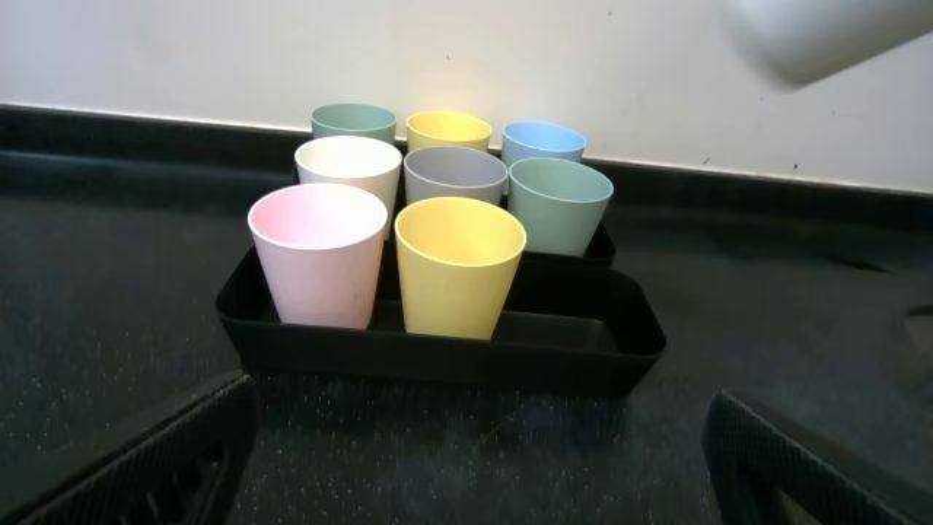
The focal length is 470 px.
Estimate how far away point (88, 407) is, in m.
0.250
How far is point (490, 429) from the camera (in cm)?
26.5
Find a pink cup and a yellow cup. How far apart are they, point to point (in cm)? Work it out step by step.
Pink cup: pixel (315, 220), depth ≈ 29.7 cm
Yellow cup: pixel (458, 234), depth ≈ 30.3 cm
Gap in the image plane ≈ 9.0 cm
Depth gap = 30.3 - 29.7 = 0.6 cm
Straight-line distance = √(gap in the image plane² + depth gap²) = √(9.0² + 0.6²) = 9.0 cm
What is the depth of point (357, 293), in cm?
27.5
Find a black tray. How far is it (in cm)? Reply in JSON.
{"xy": [575, 356], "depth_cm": 26.4}
